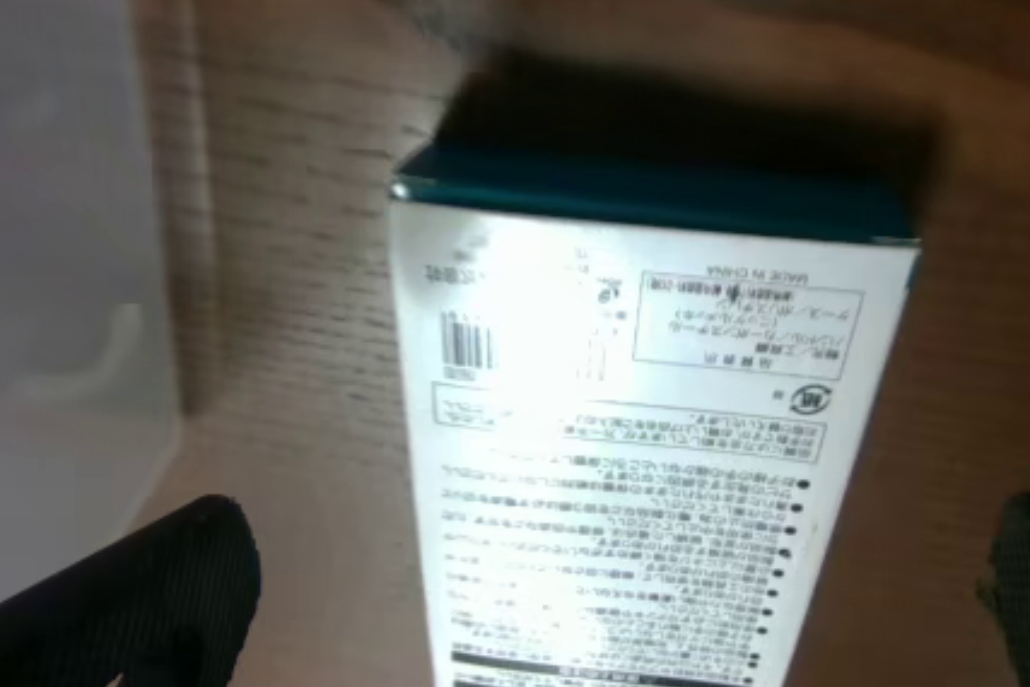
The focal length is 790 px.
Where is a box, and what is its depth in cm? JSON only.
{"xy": [650, 307], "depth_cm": 11.6}
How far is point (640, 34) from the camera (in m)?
0.12
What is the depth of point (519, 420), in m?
0.13
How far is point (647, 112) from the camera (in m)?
0.12
